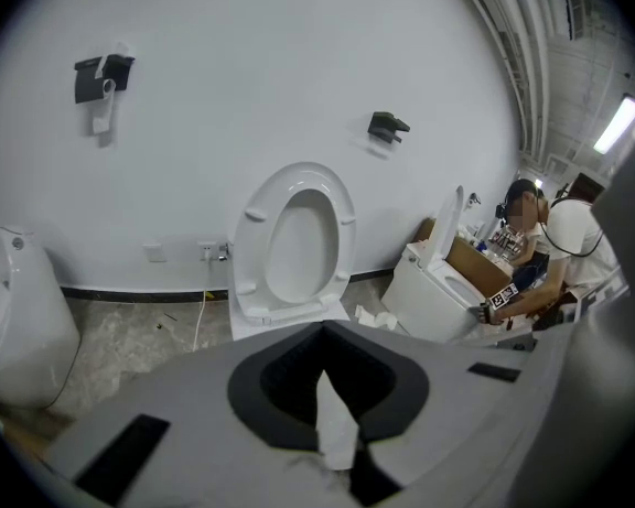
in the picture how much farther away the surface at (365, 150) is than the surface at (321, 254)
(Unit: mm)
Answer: approx. 157 millimetres
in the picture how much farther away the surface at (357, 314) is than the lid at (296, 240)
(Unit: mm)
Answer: approx. 601 millimetres
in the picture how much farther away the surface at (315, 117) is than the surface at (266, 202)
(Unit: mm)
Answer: approx. 169 millimetres
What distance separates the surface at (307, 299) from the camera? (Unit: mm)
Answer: approx. 484 millimetres
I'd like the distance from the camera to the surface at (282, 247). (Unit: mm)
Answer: approx. 451 millimetres
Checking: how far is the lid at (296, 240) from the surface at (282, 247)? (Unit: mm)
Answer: approx. 42 millimetres
